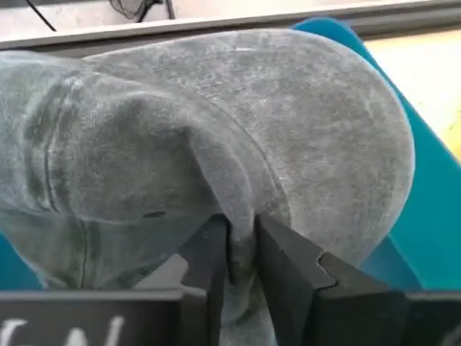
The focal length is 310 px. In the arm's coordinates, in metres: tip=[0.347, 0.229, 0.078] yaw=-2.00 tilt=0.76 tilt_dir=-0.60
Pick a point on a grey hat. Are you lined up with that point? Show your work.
Grey hat: at (193, 144)
Spot straight below the gripper: (242, 230)
Error right in the picture: about -0.020 m
Error up in the picture: about 0.020 m
Picture right, in the arm's axes = (cos(yaw), sin(yaw)) = (cos(-2.00), sin(-2.00)) = (-0.416, -0.909)
Picture up, in the arm's axes = (-sin(yaw), cos(yaw)) = (0.909, -0.416)
Move = error right * picture right + error up * picture up = -0.020 * (-0.416, -0.909) + 0.020 * (0.909, -0.416) = (0.027, 0.010) m
New position = tip + move = (0.347, 0.229) + (0.027, 0.010) = (0.374, 0.239) m
Distance to move = sqrt(0.027^2 + 0.010^2) = 0.029 m
Lined up (within 0.02 m)? 0.029 >= 0.02, so no
